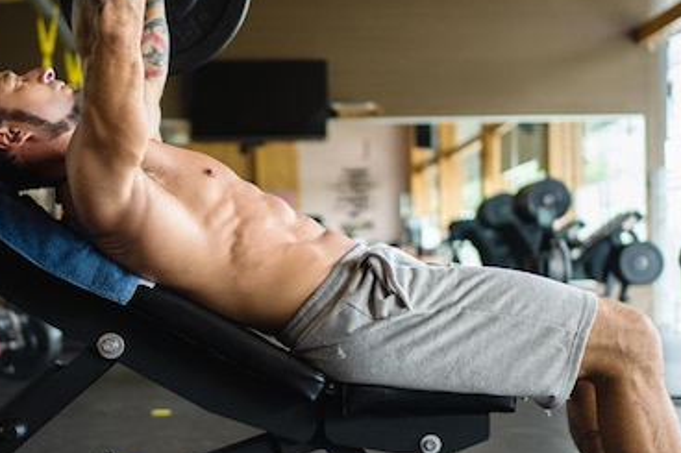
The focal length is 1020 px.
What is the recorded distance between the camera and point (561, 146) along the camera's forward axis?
1092cm

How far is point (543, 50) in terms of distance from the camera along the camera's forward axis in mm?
8986

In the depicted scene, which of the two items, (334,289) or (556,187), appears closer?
(334,289)

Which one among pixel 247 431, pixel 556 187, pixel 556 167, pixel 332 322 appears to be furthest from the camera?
pixel 556 167

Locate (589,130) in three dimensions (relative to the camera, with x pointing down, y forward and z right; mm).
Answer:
(-983, 10839, 2546)

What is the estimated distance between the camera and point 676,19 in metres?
8.34

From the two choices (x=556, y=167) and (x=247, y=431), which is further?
(x=556, y=167)

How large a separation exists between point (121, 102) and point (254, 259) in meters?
0.36

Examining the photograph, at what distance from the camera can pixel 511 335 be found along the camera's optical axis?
156 cm

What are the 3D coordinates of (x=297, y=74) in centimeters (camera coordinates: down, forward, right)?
(-128, 874, -37)

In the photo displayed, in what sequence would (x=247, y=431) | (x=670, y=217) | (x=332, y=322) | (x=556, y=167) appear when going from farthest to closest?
(x=556, y=167)
(x=670, y=217)
(x=247, y=431)
(x=332, y=322)

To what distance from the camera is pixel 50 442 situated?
3254mm

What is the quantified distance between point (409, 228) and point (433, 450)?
1133 centimetres

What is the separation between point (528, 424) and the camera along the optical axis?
12.6ft

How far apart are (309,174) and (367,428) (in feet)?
47.1

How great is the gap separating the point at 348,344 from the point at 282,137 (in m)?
7.42

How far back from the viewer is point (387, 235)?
16066 mm

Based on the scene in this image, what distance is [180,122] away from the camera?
9.02m

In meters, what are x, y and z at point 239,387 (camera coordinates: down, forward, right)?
(0.24, 1.51, -0.15)

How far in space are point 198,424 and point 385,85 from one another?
5641mm

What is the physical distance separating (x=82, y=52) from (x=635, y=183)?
28.0 ft

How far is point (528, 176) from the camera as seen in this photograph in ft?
39.9

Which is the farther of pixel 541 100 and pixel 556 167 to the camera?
pixel 556 167
